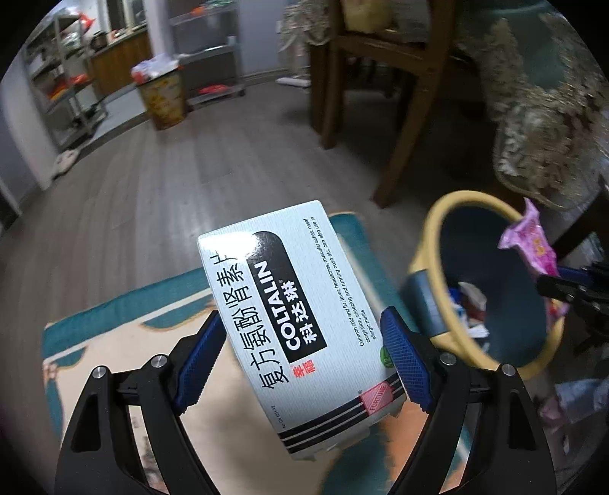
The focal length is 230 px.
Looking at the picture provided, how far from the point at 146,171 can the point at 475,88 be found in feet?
3.520

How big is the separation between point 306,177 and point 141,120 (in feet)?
4.155

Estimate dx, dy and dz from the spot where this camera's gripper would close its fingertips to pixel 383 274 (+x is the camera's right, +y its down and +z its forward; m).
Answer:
(0.082, -0.011, 0.105)

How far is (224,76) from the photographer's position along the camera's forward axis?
100.8 centimetres

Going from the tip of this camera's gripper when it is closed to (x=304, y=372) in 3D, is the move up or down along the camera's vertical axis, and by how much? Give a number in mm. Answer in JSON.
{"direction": "down", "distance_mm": 21}

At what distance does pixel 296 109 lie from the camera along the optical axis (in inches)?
36.81

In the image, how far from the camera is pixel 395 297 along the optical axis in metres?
0.222

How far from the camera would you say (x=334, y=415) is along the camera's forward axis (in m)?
0.095

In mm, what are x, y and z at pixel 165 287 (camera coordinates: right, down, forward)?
(-154, 39, 224)

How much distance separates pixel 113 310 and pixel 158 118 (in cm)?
108.5

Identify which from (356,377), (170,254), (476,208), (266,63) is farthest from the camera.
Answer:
(266,63)

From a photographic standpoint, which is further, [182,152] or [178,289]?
[182,152]

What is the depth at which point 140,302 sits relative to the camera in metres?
0.213

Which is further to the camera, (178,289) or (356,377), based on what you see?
(178,289)

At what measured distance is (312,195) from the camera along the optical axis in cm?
62.2

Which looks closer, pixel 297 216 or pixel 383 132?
pixel 297 216

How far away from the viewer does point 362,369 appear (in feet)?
0.340

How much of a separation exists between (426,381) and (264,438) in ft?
0.556

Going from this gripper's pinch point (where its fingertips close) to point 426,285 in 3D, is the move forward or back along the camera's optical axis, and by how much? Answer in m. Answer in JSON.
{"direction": "forward", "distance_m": 0.071}

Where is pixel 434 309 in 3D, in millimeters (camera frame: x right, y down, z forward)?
(119, 53, 189)

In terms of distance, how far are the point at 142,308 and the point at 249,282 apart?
19.4 centimetres

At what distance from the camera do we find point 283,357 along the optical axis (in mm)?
99

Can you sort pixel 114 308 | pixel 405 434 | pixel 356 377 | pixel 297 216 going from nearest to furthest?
pixel 356 377 < pixel 297 216 < pixel 405 434 < pixel 114 308

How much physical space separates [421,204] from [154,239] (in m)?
0.762

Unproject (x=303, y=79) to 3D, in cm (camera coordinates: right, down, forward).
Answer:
(-1.4, -101.7, 111.7)

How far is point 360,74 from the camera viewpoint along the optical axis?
4.085 ft

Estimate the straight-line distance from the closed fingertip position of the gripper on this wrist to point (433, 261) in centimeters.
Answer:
15.0
